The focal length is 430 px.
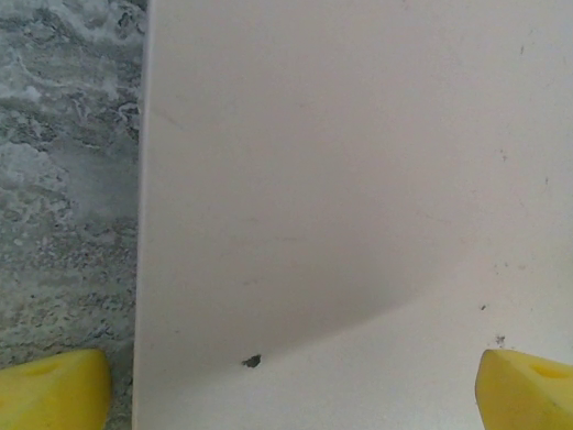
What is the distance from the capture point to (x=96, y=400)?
0.288 feet

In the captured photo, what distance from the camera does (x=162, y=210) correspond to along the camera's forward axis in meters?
0.092

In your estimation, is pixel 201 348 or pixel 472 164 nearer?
pixel 201 348

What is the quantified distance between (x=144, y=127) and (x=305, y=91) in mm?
38

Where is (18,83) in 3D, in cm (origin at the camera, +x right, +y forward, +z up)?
(-5.0, 7.9, 2.5)

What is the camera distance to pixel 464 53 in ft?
0.404

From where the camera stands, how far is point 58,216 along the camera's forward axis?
0.086 meters

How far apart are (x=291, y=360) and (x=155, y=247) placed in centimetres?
4.7

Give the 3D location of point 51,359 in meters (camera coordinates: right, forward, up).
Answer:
(-0.046, 0.084, -0.028)

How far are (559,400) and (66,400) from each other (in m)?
0.083

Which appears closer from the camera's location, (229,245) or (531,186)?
(229,245)

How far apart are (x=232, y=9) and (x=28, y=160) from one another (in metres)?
0.052

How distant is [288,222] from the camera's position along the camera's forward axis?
10.6cm

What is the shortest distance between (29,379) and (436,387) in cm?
11.7

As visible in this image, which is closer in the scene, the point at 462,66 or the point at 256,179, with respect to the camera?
the point at 256,179

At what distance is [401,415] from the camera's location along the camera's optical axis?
135 millimetres

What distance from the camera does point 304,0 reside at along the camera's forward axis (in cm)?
10.0

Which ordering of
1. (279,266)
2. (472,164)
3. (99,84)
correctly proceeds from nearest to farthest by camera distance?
(99,84), (279,266), (472,164)

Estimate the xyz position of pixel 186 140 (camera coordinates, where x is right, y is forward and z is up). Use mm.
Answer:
(-21, 92, 16)

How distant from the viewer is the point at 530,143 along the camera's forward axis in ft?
0.466

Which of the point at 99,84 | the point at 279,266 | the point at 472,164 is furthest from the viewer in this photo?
the point at 472,164

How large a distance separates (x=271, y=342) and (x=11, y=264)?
0.198 feet

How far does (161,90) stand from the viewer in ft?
0.291
